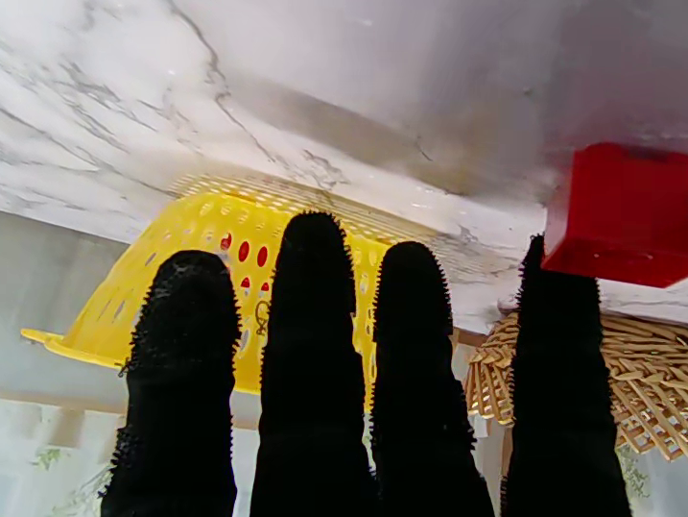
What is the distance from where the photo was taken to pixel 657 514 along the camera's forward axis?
1.042 m

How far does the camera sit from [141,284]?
0.609 ft

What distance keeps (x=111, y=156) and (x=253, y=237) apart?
6.1cm

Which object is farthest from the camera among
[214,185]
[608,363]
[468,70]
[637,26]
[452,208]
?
[608,363]

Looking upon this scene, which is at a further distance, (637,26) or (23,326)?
(23,326)

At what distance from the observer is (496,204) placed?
6.34 inches

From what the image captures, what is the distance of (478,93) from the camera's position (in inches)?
4.01

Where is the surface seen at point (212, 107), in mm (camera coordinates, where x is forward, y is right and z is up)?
(142, -33, 40)

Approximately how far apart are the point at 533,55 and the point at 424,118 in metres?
0.036

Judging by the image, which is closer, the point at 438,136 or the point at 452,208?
the point at 438,136

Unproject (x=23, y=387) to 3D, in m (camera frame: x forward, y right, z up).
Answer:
(0.598, -0.323, -0.131)

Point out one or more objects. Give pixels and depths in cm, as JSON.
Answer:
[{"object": "wicker basket", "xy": [648, 393], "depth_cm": 26.1}]

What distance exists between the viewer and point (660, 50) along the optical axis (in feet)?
0.248

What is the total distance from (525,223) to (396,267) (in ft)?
0.241

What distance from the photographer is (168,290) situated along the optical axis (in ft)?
0.343

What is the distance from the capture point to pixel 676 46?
0.241 feet

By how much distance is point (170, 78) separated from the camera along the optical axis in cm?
13.1

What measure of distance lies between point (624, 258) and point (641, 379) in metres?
0.201
